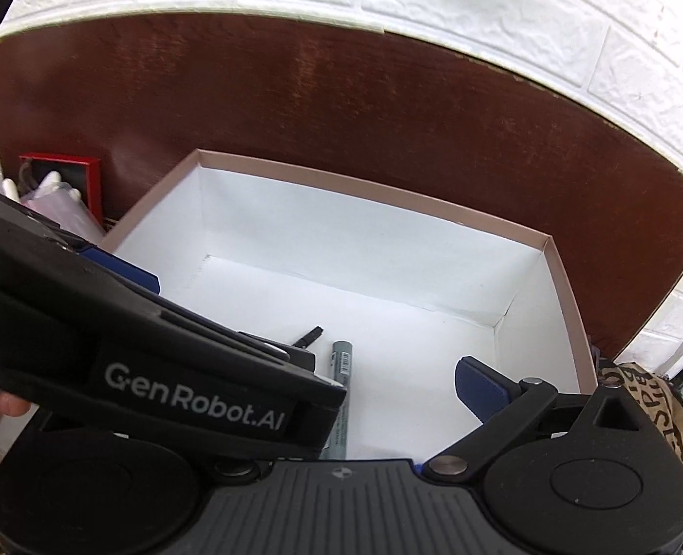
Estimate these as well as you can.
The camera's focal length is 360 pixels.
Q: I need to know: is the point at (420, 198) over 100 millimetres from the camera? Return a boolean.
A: True
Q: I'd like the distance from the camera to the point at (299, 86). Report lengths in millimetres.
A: Approx. 235 millimetres
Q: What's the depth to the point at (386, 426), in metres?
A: Approx. 0.25 metres
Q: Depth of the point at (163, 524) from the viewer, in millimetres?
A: Approx. 40 millimetres
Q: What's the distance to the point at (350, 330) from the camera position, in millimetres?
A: Approx. 312 millimetres
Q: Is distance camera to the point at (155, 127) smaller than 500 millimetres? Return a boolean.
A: True
